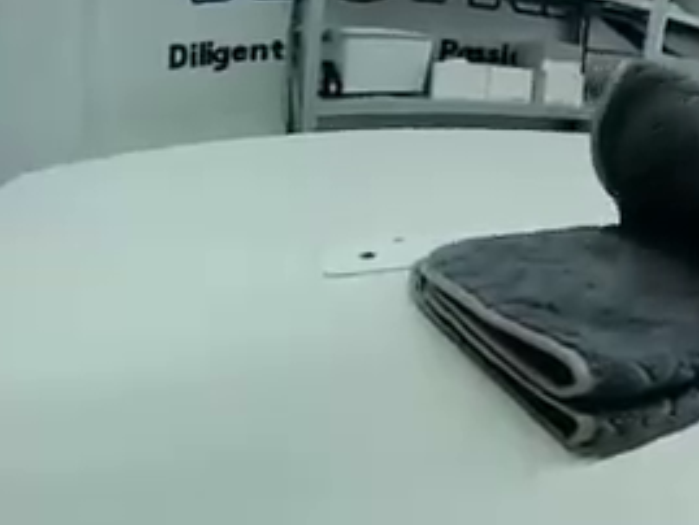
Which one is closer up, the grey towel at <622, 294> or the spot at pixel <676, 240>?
The grey towel at <622, 294>.

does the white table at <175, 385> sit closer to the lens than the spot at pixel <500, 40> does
Yes.

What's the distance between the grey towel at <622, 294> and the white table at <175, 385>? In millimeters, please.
202mm.

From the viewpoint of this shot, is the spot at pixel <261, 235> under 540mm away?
Yes.

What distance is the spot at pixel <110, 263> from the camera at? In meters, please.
0.377m.

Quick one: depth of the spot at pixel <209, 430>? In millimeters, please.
199mm.

